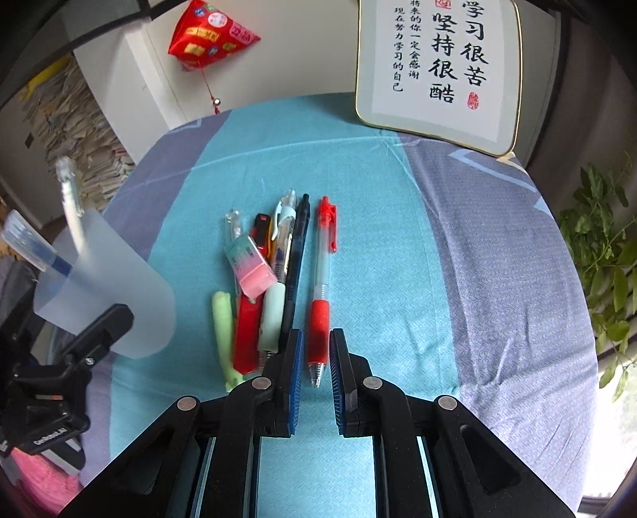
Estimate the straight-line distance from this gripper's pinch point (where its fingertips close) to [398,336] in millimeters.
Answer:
47

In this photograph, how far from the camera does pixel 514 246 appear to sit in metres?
0.148

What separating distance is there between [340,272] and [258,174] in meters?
0.142

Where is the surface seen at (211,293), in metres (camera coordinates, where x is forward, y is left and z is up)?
(0.167, 0.076, -0.016)

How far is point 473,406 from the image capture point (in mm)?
102

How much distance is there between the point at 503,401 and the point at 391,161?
0.718ft

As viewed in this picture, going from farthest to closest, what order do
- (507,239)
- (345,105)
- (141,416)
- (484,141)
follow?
(345,105) → (484,141) → (507,239) → (141,416)

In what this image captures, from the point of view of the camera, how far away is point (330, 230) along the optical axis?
17.4 centimetres

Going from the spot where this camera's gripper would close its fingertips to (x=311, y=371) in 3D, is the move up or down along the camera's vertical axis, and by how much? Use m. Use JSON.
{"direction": "down", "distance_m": 0.018}

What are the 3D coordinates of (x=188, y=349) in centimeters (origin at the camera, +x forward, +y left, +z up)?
(14.7, 8.8, -5.3)

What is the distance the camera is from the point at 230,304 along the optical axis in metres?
0.154

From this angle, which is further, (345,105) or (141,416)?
(345,105)

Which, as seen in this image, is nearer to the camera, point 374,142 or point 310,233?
point 310,233

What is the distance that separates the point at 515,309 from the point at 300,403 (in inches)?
6.01

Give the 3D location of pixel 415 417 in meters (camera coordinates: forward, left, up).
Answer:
(0.066, -0.033, -0.048)

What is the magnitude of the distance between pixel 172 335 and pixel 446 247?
0.208 metres

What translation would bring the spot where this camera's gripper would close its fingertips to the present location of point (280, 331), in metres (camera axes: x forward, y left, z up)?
(0.004, 0.021, 0.003)

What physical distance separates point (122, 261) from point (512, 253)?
0.270 m

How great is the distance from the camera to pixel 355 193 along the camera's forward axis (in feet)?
0.643

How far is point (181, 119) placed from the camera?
545mm

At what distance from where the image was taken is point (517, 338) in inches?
4.56

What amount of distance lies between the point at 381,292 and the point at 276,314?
0.065 metres

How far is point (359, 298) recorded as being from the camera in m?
0.150

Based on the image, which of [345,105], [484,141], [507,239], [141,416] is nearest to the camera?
[141,416]

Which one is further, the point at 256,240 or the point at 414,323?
the point at 256,240

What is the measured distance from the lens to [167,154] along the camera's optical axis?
12.33 inches

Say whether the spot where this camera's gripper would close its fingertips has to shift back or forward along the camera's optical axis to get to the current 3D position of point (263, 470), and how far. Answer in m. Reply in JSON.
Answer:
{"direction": "back", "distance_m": 0.026}
